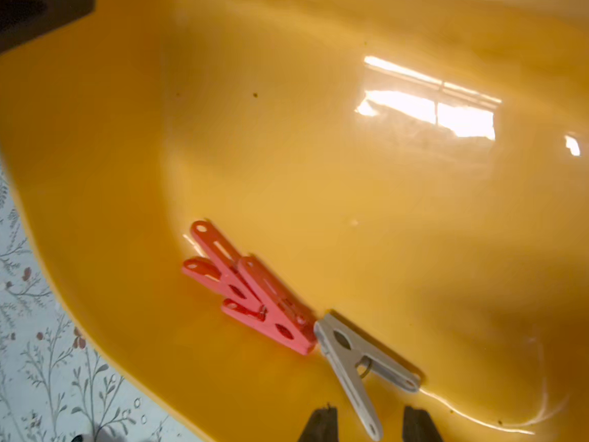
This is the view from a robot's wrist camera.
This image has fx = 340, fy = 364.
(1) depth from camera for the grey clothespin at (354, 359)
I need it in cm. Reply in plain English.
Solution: Looks like 15.6 cm.
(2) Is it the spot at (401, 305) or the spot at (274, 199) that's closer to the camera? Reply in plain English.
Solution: It looks like the spot at (401, 305) is nearer.
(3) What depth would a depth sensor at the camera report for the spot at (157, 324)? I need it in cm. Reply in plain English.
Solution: Roughly 19.0 cm.
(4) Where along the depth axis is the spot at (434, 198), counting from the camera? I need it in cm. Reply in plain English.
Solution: It's roughly 12.7 cm from the lens.
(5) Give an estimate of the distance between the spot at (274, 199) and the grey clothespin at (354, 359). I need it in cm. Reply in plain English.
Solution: Roughly 8.0 cm in a straight line.
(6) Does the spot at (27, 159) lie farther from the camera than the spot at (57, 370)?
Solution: no
